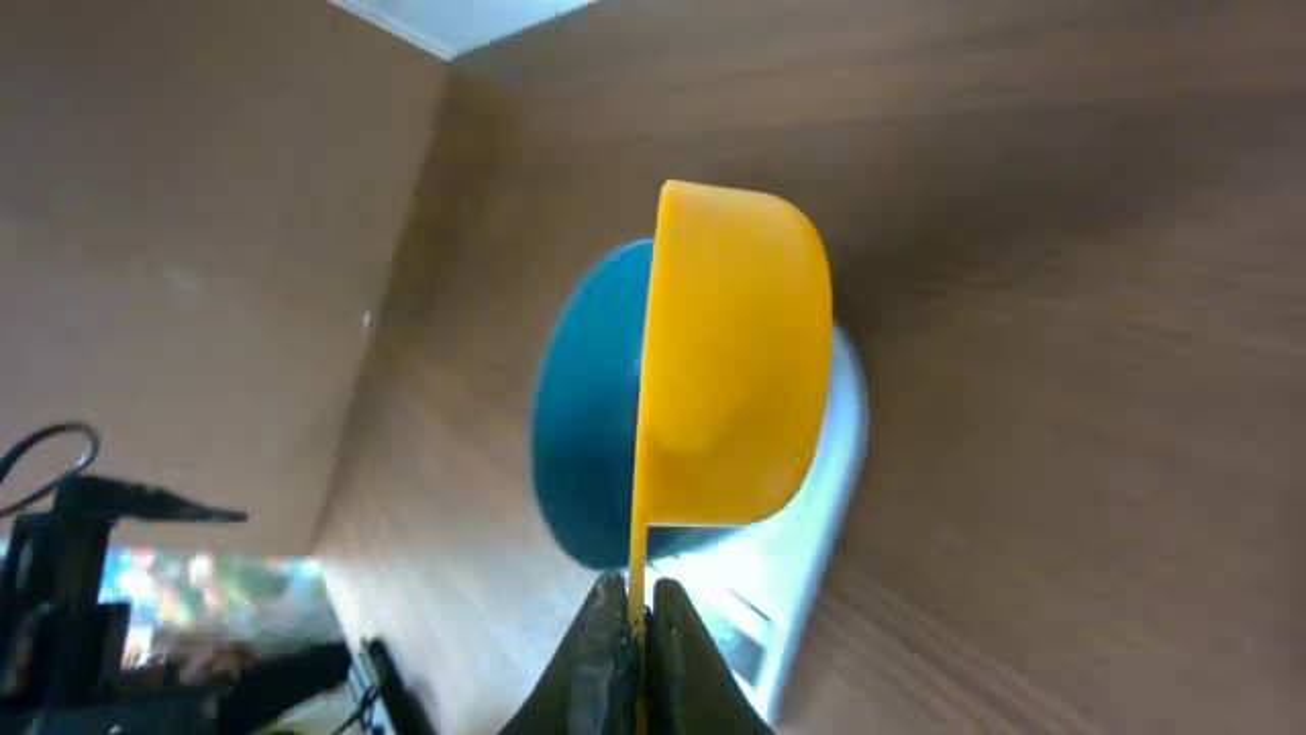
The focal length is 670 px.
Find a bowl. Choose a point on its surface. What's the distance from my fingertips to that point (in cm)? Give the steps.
Where the fingertips would meet: pixel (645, 610), depth ≈ 9.5 cm
Bowl: pixel (582, 439), depth ≈ 40.1 cm
Ahead = object depth − fingertip depth = 40.1 − 9.5 = 30.6 cm
Right of the fingertips ≈ -3.9 cm
Down from the fingertips ≈ 1.0 cm
Total distance = √(ahead² + right² + down²) = √(30.6² + (-3.9)² + 1.0²) = 30.9 cm
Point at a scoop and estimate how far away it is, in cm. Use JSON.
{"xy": [725, 348], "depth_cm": 10.5}
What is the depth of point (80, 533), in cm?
36.2
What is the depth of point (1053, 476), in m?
0.268
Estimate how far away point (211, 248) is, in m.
0.891
